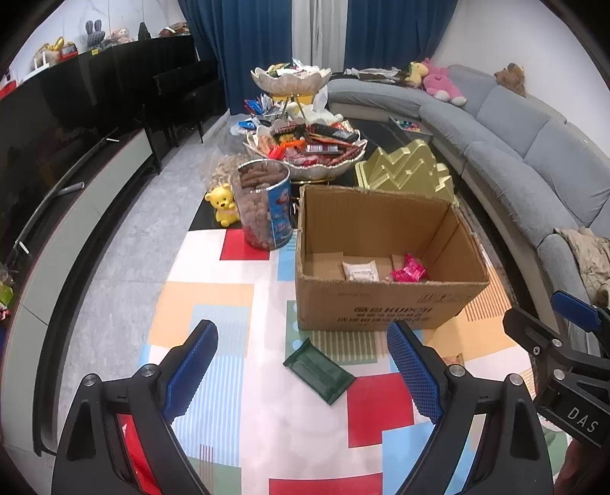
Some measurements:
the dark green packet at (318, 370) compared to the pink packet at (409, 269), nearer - the dark green packet
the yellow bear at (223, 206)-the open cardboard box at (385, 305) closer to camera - the open cardboard box
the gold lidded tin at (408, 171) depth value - 362 millimetres
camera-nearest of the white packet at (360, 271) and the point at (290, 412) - the point at (290, 412)
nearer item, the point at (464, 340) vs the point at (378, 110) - the point at (464, 340)
